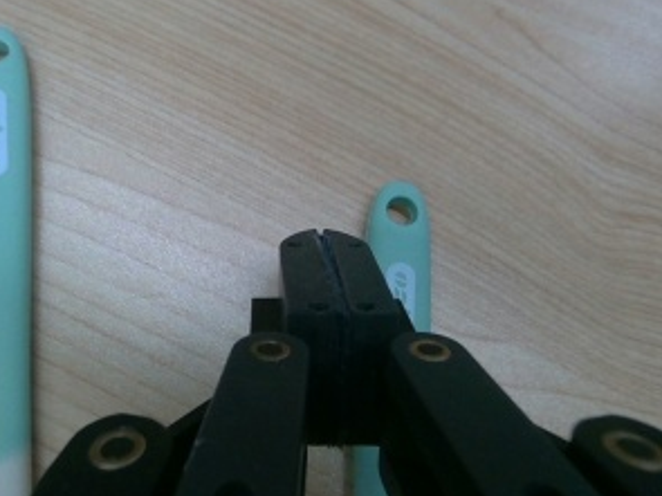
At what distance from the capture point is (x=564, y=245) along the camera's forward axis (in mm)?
138

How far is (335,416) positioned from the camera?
0.078 m

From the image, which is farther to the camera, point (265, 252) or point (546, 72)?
point (546, 72)

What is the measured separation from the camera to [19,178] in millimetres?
110

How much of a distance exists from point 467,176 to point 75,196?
0.105 m

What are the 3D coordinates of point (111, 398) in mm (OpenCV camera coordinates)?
(-51, 35, 108)

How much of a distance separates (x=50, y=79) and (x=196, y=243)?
0.062 m

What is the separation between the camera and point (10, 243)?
0.347ft

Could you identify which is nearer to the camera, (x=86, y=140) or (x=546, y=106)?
(x=86, y=140)

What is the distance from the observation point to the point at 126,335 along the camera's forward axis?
0.112 m

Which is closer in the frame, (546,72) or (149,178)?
(149,178)

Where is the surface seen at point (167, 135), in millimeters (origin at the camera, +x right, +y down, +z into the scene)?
(-44, -30, 126)

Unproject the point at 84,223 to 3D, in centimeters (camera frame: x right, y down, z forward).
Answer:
(-6.2, -0.6, 11.6)

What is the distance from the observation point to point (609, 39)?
0.158 metres

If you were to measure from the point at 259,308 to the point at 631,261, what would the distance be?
0.108 m

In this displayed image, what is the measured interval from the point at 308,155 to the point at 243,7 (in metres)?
0.051

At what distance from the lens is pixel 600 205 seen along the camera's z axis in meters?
0.143

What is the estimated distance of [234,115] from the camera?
0.429 feet

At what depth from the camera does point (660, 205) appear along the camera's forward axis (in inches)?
5.76

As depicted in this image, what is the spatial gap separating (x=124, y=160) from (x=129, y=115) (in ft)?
0.043

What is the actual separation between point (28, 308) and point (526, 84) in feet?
0.485
